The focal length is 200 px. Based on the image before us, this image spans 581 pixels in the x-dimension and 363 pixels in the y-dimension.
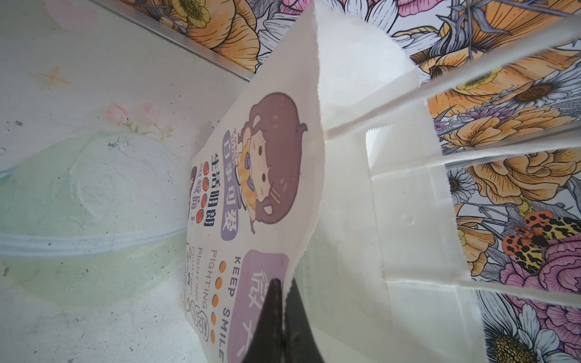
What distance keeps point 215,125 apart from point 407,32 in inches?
13.56

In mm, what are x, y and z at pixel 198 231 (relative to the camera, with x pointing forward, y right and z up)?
(210, -87, -54)

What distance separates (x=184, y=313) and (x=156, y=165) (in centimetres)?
18.8

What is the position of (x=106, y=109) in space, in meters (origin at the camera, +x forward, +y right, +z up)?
(0.267, -0.232, 0.080)

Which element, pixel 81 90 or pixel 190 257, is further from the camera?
pixel 81 90

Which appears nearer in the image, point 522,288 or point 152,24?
point 152,24

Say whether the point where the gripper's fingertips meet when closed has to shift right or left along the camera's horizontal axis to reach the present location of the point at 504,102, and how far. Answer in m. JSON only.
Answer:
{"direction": "right", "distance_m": 0.496}

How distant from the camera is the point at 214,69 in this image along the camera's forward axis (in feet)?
1.205

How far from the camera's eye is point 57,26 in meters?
0.258

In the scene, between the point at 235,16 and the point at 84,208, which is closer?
the point at 84,208

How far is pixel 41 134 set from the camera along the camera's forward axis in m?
0.230

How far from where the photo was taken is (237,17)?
0.332 m

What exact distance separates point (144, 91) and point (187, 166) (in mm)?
118

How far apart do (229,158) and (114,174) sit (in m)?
0.199

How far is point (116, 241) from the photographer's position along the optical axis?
0.245 m

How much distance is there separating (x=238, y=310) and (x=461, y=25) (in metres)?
0.463

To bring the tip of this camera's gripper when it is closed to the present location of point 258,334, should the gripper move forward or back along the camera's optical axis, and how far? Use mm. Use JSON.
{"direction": "back", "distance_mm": 30}

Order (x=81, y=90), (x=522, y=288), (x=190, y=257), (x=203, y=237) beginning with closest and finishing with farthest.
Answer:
(x=203, y=237), (x=190, y=257), (x=81, y=90), (x=522, y=288)

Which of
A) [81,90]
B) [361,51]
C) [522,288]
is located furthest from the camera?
[522,288]

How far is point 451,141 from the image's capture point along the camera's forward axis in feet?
2.020

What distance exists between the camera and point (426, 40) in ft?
1.117

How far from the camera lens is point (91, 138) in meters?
0.253

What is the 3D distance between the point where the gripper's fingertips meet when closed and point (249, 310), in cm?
2.5

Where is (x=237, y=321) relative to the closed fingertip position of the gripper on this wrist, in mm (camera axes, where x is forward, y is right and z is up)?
(21, -25, -26)

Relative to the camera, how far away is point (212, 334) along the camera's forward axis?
0.143 metres

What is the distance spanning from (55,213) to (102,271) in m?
0.077

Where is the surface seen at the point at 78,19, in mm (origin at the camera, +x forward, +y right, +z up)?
(272, -274, 194)
